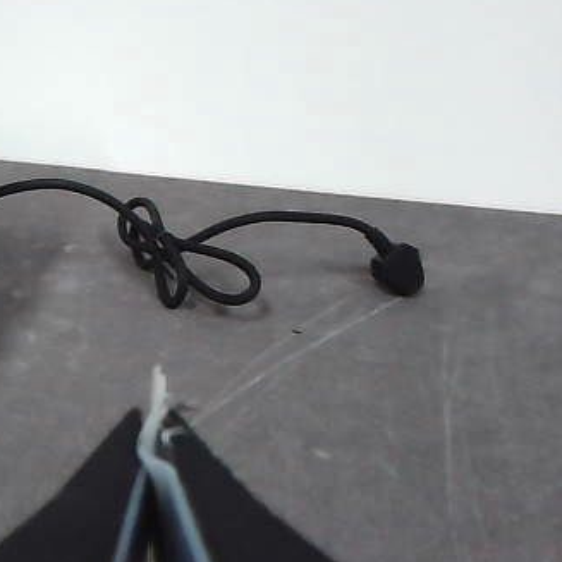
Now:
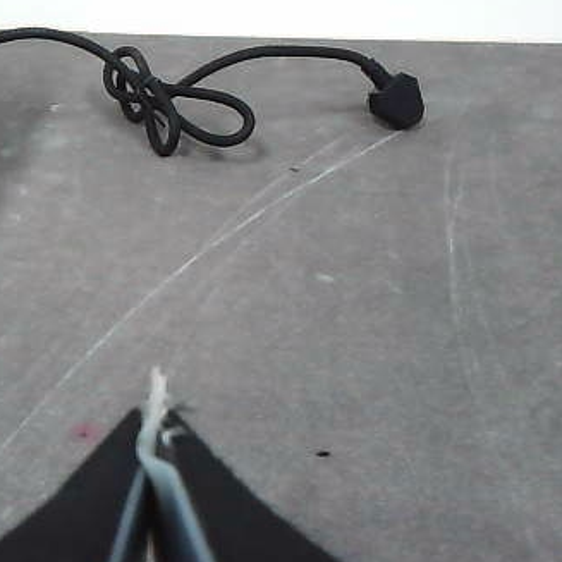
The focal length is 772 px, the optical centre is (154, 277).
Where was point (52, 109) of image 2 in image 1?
[66, 249]
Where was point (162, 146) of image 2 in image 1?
[170, 298]
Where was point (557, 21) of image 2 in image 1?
[555, 194]
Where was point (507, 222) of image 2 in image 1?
[504, 405]
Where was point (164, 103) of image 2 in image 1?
[173, 256]
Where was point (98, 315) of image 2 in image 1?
hidden
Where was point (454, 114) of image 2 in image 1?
[454, 283]
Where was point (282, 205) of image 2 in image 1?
[283, 369]
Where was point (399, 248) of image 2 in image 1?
[396, 426]
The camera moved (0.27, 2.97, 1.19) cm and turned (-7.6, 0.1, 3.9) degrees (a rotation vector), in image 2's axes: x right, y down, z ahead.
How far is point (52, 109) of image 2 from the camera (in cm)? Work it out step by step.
In image 1: (66, 249)
Lens distortion: small
Corrected for the turn = (66, 249) rotated by (7.6, -0.1, -3.9) degrees = (58, 152)
Disparity in y = 152 - 109 = 43 px
Pixels from centre = 152 - 277 = -125 px
Depth = (focal length * move down - pixels from centre * move ahead) / disparity = (772 * 2.97 - (-125) * 1.19) / 43 = (2292.84 - (-148.75)) / 43 = 2441.59 / 43 = 56.8 cm
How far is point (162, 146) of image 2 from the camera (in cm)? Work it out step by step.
In image 1: (170, 298)
Lens distortion: small
Corrected for the turn = (170, 298) rotated by (7.6, -0.1, -3.9) degrees = (167, 194)
Disparity in y = 194 - 146 = 48 px
Pixels from centre = 194 - 277 = -83 px
Depth = (focal length * move down - pixels from centre * move ahead) / disparity = (772 * 2.97 - (-83) * 1.19) / 48 = (2292.84 - (-98.77)) / 48 = 2391.61 / 48 = 49.8 cm
